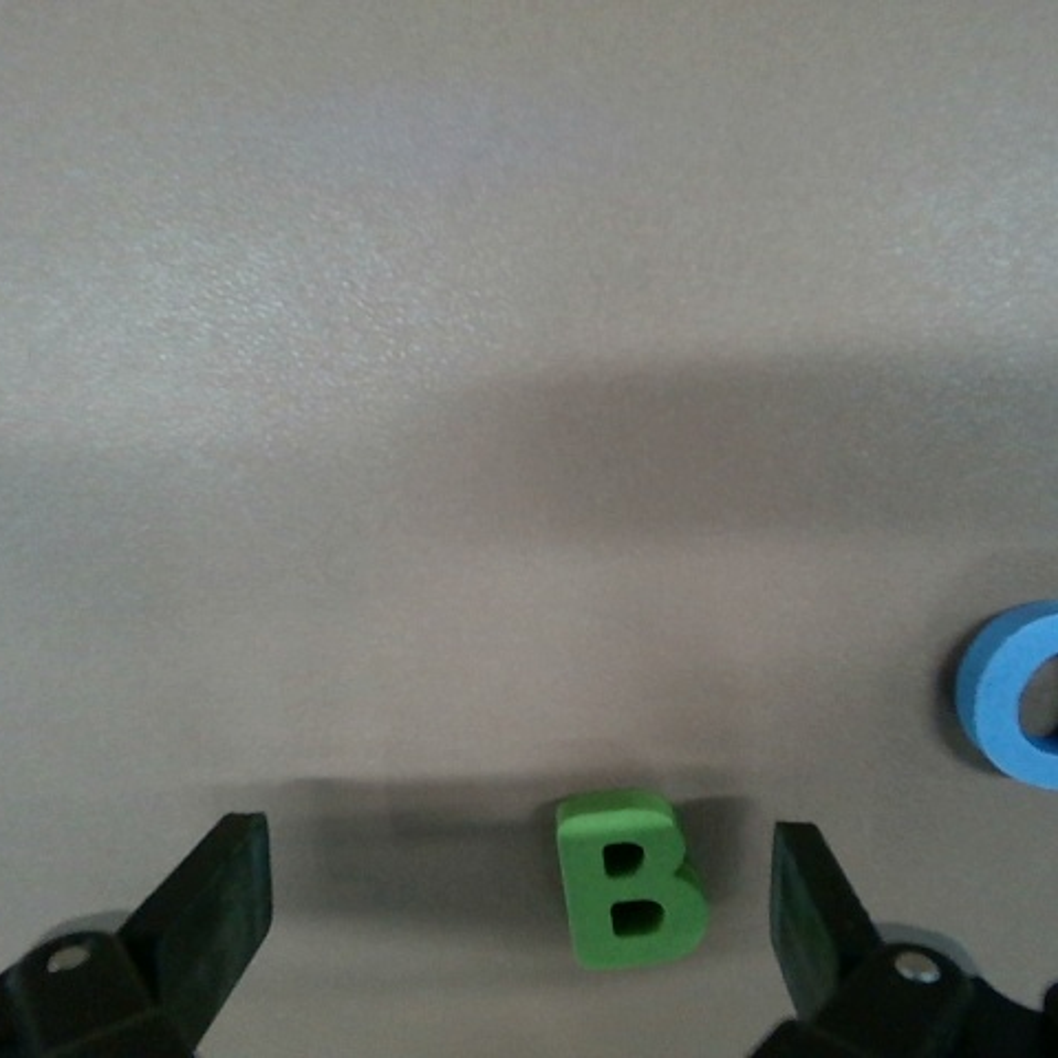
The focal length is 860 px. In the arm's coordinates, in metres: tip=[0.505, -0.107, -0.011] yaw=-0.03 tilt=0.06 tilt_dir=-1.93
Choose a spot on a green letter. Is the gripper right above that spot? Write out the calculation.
Green letter: pixel (635, 898)
Going straight down, the gripper lands at: (522, 861)
Offset right in the image ≈ 0.022 m
Offset up in the image ≈ -0.002 m
Image right, in the arm's axes = (cos(yaw), sin(yaw)) = (cos(-0.03), sin(-0.03)) = (1.000, -0.030)
Image up, in the arm's axes = (-sin(yaw), cos(yaw)) = (0.030, 1.000)
Move = offset right × image right + offset up × image up = 0.022 × (1.000, -0.030) + (-0.002) × (0.030, 1.000) = (0.022, -0.003) m
Goal = tip + move = (0.505, -0.107) + (0.022, -0.003) = (0.527, -0.110) m
Distance to move = √(0.022² + (-0.003)²) = 0.022 m
Lined up (within 0.02 m)? 0.022 ≥ 0.02, so no
